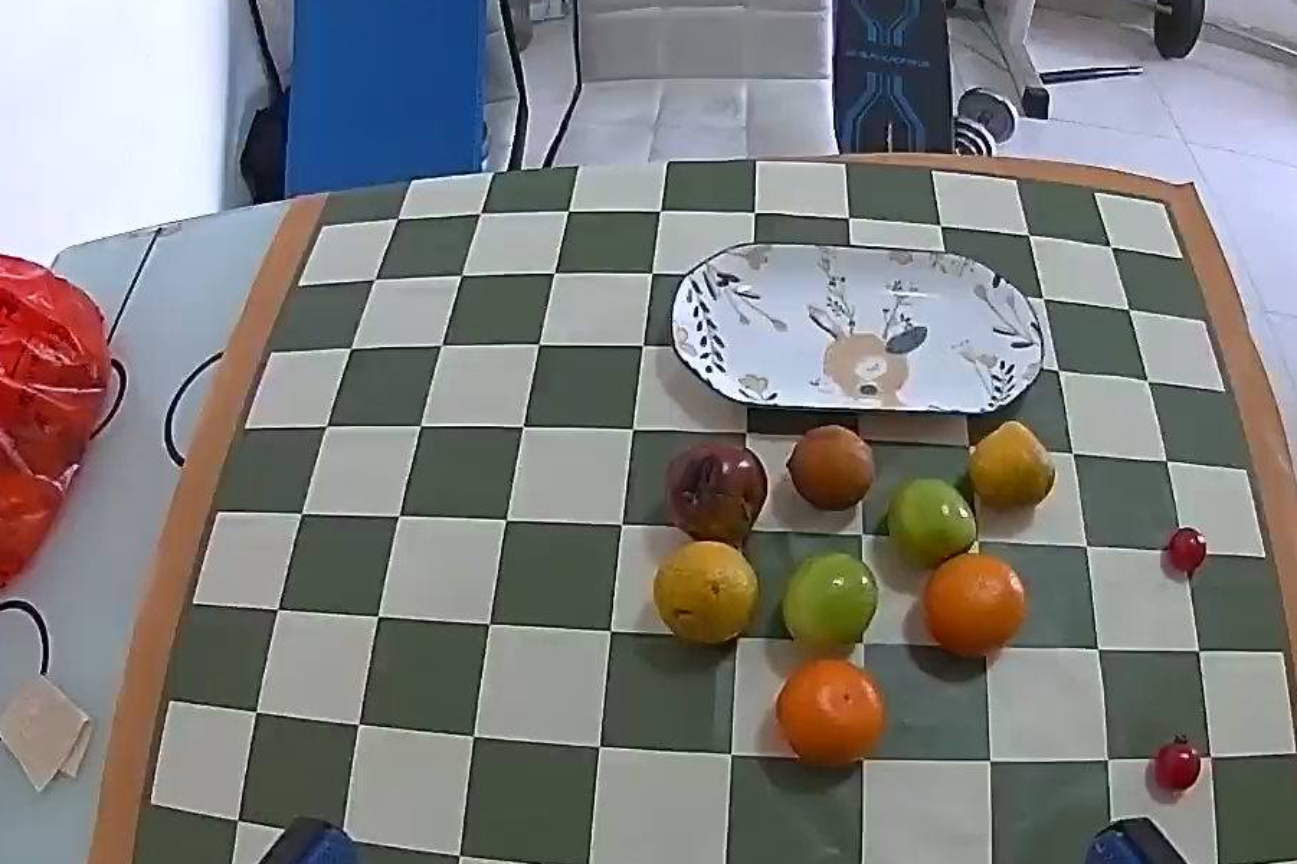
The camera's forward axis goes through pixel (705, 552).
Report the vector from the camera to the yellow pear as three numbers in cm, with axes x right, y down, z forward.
(19.2, -6.7, 55.4)
